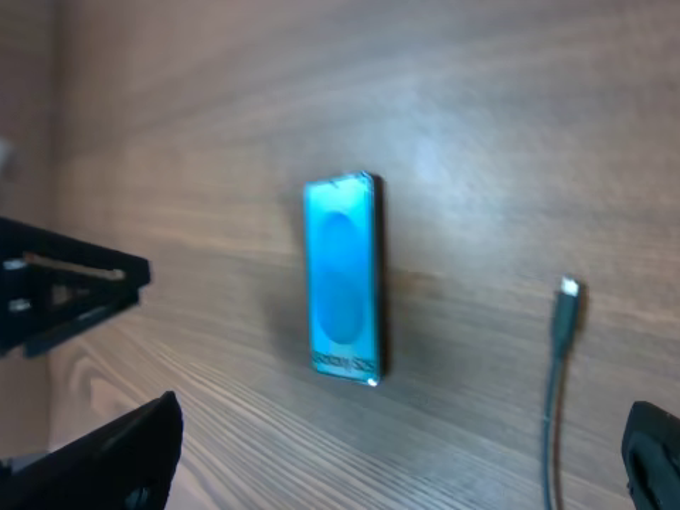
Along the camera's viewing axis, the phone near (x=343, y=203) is 0.327 meters out.
